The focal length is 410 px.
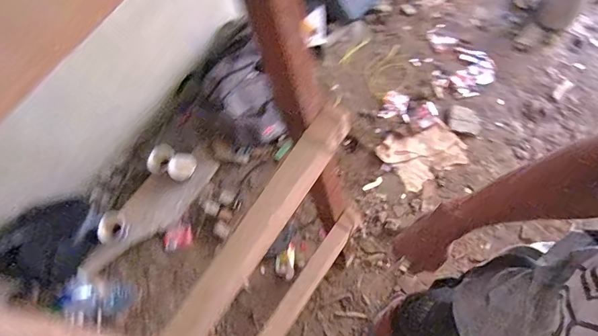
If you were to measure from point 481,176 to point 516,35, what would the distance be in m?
0.561

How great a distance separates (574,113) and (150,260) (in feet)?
5.017

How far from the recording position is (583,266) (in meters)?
0.388

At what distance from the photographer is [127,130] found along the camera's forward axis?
1310mm

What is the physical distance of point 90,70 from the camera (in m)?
1.195

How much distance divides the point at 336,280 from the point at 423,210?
0.369 meters

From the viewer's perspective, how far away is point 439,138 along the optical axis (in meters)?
1.429

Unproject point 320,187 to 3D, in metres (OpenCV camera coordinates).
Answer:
(0.071, 0.066, 1.367)

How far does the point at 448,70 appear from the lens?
1498mm

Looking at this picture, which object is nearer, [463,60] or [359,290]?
[359,290]

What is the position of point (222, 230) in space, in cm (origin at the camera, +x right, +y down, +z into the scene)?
(-25.0, 20.2, 133.0)

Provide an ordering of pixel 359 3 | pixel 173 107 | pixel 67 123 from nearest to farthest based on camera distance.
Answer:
pixel 67 123, pixel 173 107, pixel 359 3

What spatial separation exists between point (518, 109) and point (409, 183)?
485mm

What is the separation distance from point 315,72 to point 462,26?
0.603 metres

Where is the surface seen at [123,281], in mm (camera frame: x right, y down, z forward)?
(-531, 344, 1241)

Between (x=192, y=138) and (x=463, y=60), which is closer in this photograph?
(x=192, y=138)

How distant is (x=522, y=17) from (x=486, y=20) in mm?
125

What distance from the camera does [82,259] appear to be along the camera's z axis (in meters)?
1.260

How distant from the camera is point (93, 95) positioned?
1.223 metres

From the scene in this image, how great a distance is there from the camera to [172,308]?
1.277 meters

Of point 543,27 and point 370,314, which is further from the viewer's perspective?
point 543,27

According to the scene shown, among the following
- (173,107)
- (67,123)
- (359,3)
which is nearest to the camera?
(67,123)

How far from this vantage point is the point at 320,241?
51.86 inches
